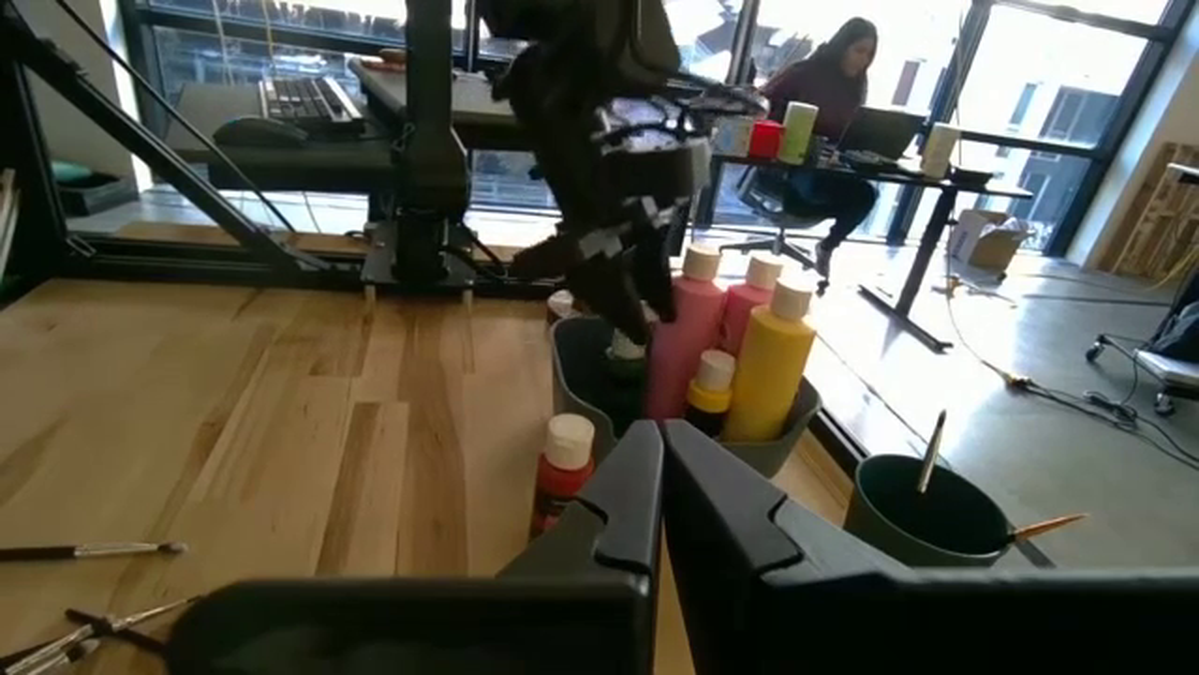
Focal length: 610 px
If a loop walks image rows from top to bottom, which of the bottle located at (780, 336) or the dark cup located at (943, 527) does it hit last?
the dark cup
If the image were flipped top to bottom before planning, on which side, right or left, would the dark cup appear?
right
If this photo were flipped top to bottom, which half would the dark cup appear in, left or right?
right
